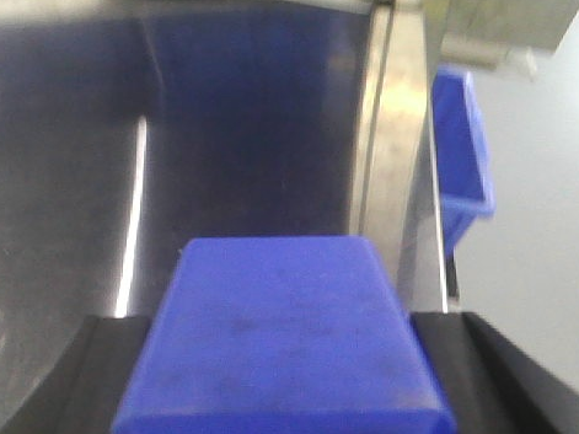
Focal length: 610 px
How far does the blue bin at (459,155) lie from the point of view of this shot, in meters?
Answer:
1.063
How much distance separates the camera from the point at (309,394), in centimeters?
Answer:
7.6
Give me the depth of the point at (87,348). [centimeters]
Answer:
9.8
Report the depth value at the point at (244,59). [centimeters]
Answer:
48.7
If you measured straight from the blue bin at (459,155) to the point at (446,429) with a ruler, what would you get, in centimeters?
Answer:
103.7
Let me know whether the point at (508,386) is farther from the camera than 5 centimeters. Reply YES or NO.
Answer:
YES
